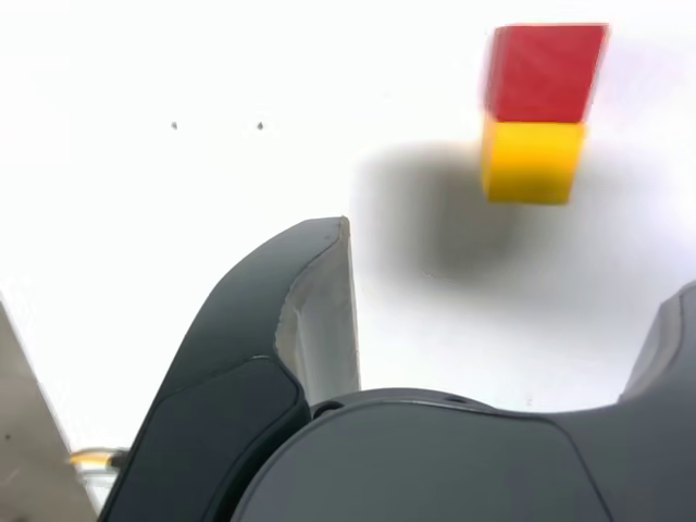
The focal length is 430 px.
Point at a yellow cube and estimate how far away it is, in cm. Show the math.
Position in the image: (527, 158)
Opposite edges: (527, 202), (534, 123)
Span in pixels = sqrt((534 - 527)**2 + (202 - 123)**2) = 79 px
Actual span ~ 3.9 cm
Depth = focal length * actual span / span in pixels = 430 * 3.9 / 79 = 21.2 cm
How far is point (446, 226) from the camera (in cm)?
27.0
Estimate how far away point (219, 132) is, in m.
0.267
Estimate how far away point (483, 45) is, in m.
0.220
